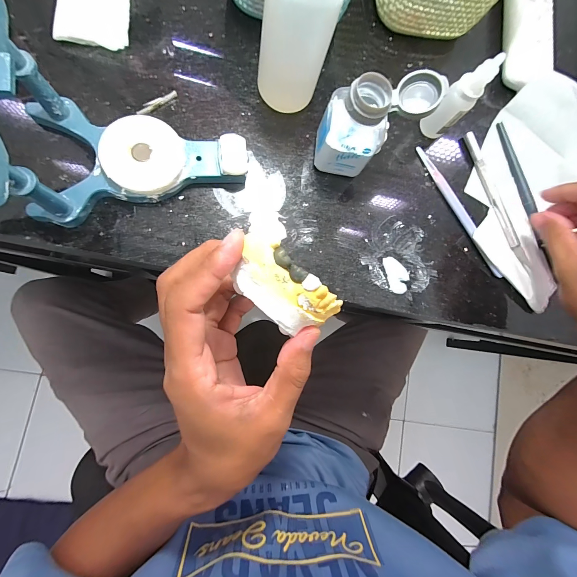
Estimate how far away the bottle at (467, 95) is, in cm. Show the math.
Edge pixels: (423, 135), (504, 53)
Actual size ≈ 9.4 cm
Apparent size = √((504 - 423)² + (135 - 53)²) = 115 px
Focal length ≈ 280 px
Depth = focal length × actual size / apparent size = 280 × 9.4 / 115 = 22.9 cm
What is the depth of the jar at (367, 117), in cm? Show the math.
Edge pixels: (316, 169), (434, 70)
Actual size ≈ 11.5 cm
Apparent size = √((434 - 316)² + (169 - 70)²) = 154 px
Depth = focal length × actual size / apparent size = 280 × 11.5 / 154 = 20.9 cm
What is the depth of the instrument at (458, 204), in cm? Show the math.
Edge pixels: (417, 146), (502, 277)
Actual size ≈ 14.2 cm
Apparent size = √((502 - 417)² + (277 - 146)²) = 156 px
Depth = focal length × actual size / apparent size = 280 × 14.2 / 156 = 25.5 cm
